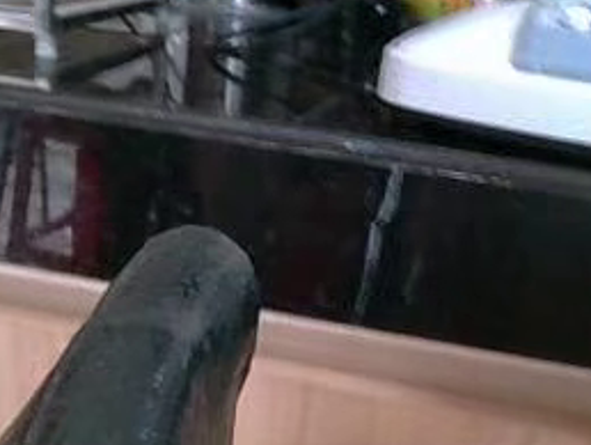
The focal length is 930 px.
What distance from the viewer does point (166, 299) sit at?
79 millimetres

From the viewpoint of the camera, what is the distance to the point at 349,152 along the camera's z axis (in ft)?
1.354

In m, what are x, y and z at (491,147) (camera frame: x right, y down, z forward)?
(0.091, -0.034, 0.422)

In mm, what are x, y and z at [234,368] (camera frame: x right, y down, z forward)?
(-5, 13, 82)

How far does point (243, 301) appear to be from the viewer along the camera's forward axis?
86mm

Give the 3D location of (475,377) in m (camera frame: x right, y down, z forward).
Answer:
(0.086, 0.075, 0.436)

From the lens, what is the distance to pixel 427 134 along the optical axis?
424 mm

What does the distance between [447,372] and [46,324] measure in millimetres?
216

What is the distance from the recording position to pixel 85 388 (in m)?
0.067

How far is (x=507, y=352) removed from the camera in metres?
0.426

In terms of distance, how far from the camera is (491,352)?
0.428 m

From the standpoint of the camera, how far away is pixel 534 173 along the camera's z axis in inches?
15.74

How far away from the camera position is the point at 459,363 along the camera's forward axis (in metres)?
0.435
